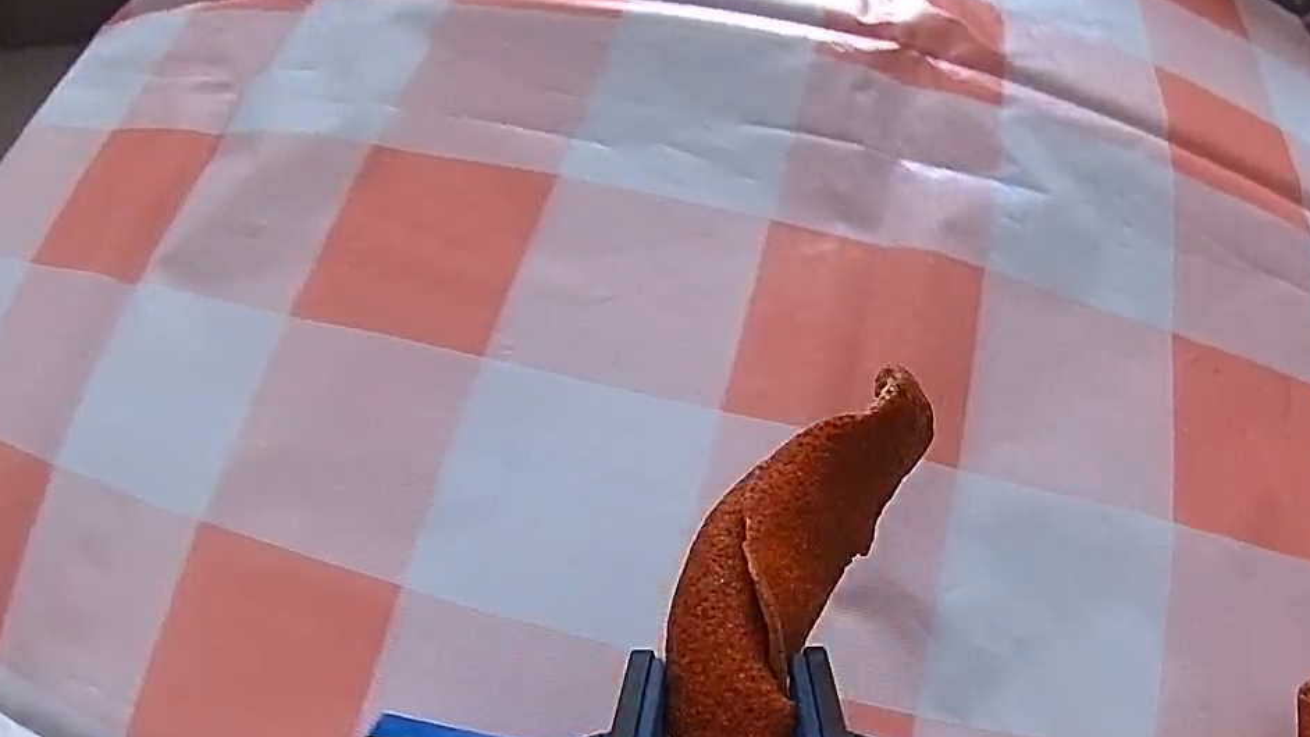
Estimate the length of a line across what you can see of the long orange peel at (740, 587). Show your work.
Real size ≈ 2.1 cm
Edge pixels: (683, 562), (819, 621)
Size in pixels = √((819 - 683)² + (621 - 562)²) = 148 px
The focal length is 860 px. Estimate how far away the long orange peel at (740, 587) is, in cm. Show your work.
Depth = focal length · real size / size in pixels = 860 · 2.1 / 148 = 12.2 cm
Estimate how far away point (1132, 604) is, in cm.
17.9
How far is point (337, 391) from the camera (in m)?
0.185
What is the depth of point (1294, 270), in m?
0.217
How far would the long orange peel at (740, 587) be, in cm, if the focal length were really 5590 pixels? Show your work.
Depth = focal length · real size / size in pixels = 5590 · 2.1 / 148 = 79.3 cm
